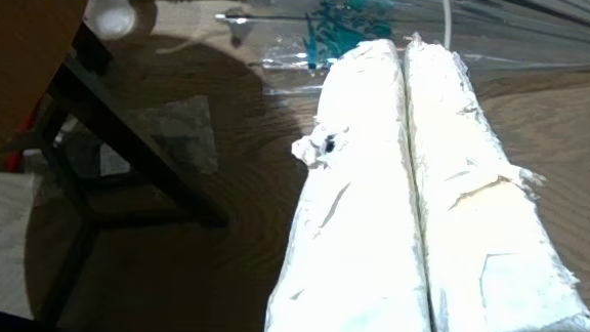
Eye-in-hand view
Question: Which sits closer to the camera, the spot at (240, 202) or the spot at (165, 8), in this frame?
Answer: The spot at (240, 202).

Question: 50 inches — is the spot at (364, 16) closer than that to the camera? Answer yes or no.
Answer: Yes.

Question: How far are the spot at (165, 8) and the spot at (93, 200) from each other?
Answer: 10.6 inches.

Question: So how far away from us is the spot at (173, 58) in this picture?
Answer: 33.4 inches.

Question: What's the straight distance from the spot at (23, 205) over to the spot at (240, 202)?
Answer: 10.3 inches.

